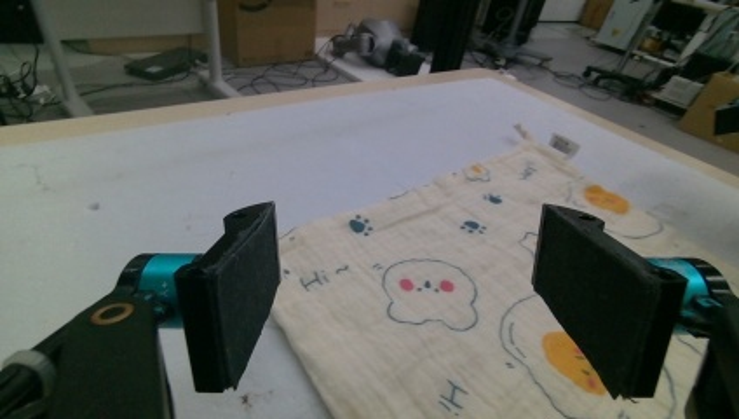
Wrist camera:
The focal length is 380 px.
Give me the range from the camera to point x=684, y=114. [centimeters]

270.8

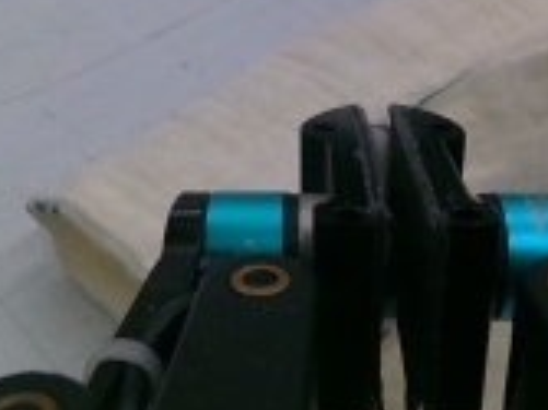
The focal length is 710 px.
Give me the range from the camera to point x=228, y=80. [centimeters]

21.6

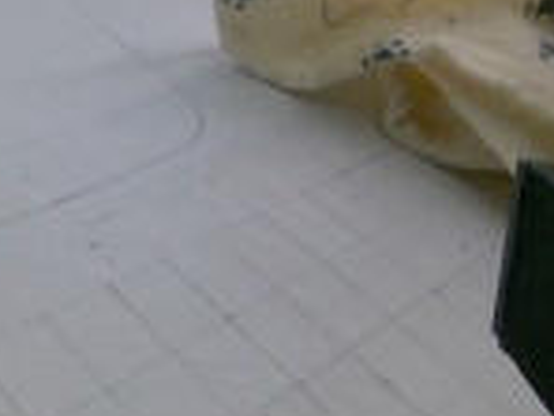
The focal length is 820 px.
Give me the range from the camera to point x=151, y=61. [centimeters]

29.1

